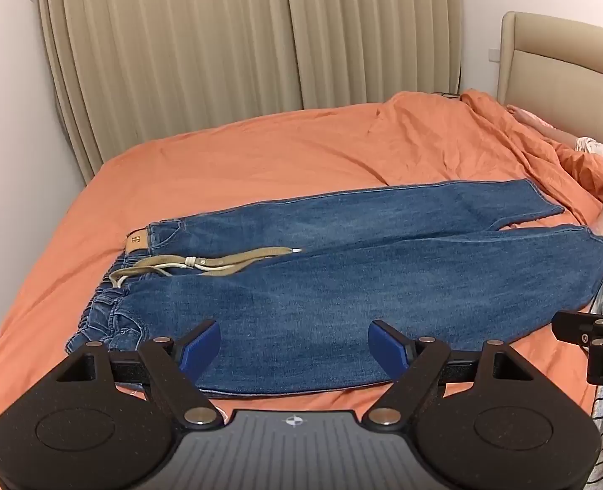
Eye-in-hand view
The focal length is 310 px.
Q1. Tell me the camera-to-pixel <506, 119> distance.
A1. Depth: 0.9m.

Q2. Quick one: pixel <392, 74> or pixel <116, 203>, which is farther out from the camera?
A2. Pixel <392, 74> lies farther out.

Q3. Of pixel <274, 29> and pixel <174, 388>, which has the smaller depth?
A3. The closer one is pixel <174, 388>.

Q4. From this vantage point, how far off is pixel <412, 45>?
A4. Depth: 1.7m.

